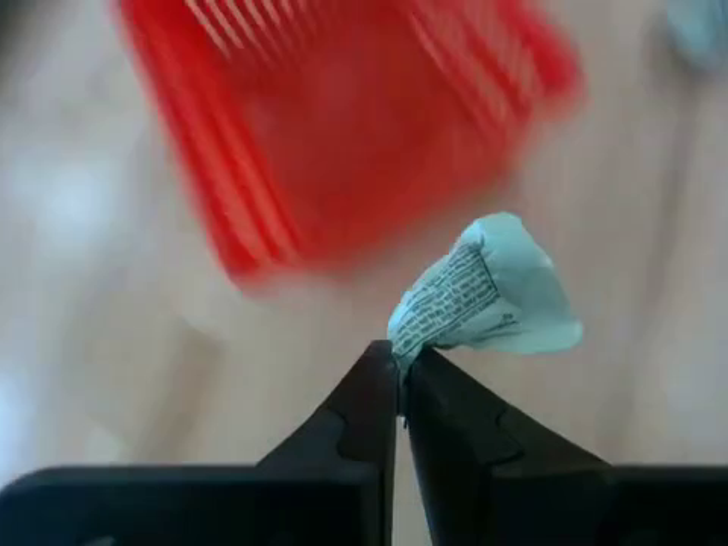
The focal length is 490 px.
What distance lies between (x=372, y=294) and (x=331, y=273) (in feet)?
0.063

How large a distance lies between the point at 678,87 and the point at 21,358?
0.296 m

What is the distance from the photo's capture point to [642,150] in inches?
6.95

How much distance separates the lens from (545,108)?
0.488ft

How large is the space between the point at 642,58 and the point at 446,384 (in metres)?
0.169

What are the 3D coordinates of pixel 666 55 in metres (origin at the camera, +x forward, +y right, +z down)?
(0.183, 0.112, -0.081)

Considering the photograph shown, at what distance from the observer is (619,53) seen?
0.616 ft

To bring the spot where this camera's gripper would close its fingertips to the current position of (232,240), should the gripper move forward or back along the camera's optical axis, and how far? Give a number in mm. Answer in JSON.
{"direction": "forward", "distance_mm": 39}

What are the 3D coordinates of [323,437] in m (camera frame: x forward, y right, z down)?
(0.064, -0.005, 0.022)

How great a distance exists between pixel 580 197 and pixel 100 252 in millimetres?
207

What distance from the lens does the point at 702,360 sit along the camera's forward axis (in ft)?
0.511

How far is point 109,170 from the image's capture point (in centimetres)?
23.6

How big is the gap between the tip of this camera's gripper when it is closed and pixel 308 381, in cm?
8.5

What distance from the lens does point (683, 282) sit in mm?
163

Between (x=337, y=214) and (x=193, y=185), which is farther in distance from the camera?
(x=337, y=214)

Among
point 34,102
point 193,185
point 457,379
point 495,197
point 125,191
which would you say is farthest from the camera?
point 34,102

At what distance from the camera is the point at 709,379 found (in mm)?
154

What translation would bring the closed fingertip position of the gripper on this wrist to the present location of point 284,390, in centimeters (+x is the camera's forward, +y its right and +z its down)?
(7.8, -3.9, 2.5)

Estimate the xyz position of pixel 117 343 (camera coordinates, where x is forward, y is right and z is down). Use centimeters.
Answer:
(21.1, -10.8, 3.1)

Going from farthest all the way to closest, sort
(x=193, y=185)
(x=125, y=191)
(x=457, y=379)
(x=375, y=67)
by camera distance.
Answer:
1. (x=125, y=191)
2. (x=375, y=67)
3. (x=193, y=185)
4. (x=457, y=379)

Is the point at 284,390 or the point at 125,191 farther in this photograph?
the point at 125,191

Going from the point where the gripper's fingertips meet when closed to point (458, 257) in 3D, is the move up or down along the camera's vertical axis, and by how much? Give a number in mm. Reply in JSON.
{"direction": "up", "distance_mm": 23}

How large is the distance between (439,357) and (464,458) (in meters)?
0.032

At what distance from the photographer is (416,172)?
0.193 metres

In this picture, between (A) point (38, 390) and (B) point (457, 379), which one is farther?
(A) point (38, 390)

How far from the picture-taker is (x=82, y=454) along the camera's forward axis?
0.663 feet
